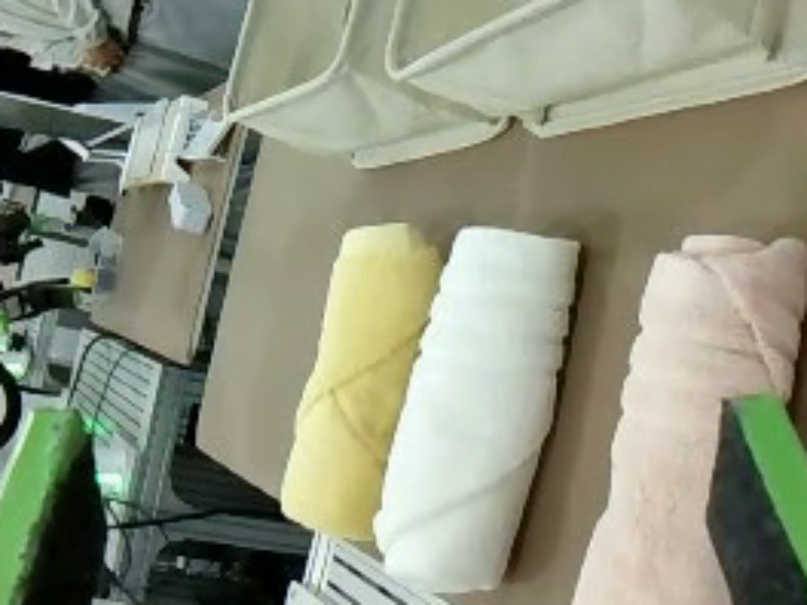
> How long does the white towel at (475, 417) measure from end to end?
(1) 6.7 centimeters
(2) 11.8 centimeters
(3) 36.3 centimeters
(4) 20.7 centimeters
4
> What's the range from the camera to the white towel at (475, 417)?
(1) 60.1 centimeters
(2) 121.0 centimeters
1
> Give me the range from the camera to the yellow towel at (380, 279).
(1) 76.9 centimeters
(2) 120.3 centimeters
1
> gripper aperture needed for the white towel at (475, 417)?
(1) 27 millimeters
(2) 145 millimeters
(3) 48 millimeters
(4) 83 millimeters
4
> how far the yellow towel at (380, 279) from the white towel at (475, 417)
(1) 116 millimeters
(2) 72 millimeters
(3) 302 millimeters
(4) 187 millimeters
4
